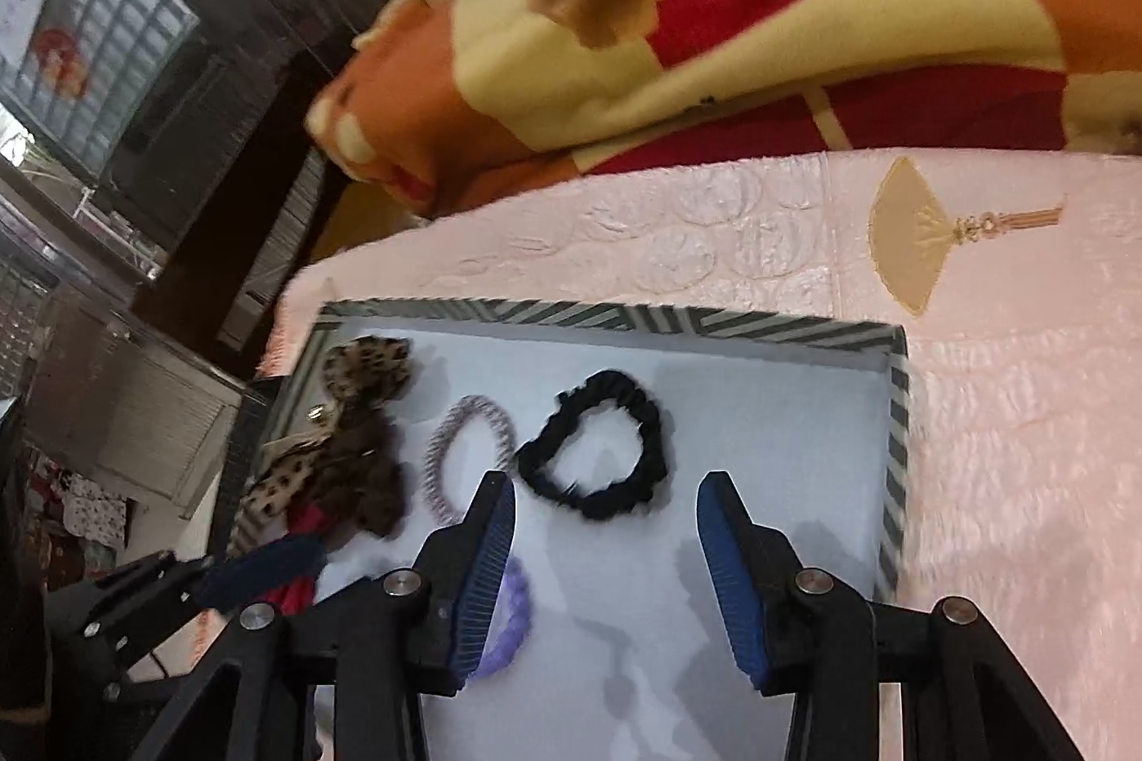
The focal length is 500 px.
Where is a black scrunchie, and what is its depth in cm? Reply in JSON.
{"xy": [608, 384], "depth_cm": 21.0}
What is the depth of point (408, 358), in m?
0.286
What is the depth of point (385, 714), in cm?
4.8
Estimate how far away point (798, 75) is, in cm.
19.0
